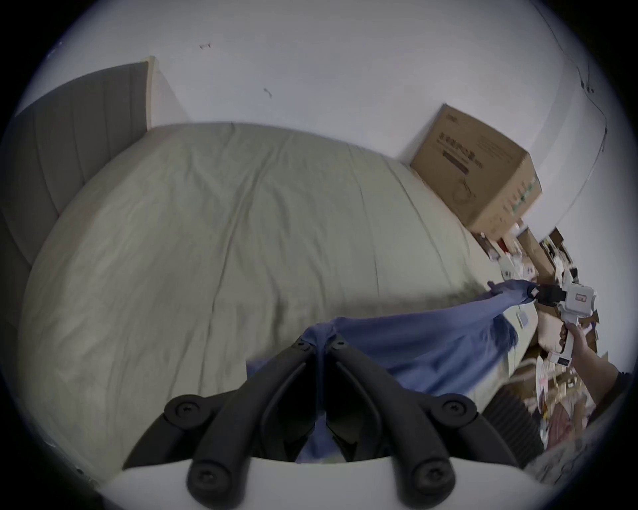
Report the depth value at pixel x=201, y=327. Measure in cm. 18.8 centimetres.
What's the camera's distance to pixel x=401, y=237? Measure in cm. 43.4 centimetres.
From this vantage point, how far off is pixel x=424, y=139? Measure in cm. 89.6 centimetres.
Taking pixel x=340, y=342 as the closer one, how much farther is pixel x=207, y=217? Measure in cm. 20.3 centimetres.
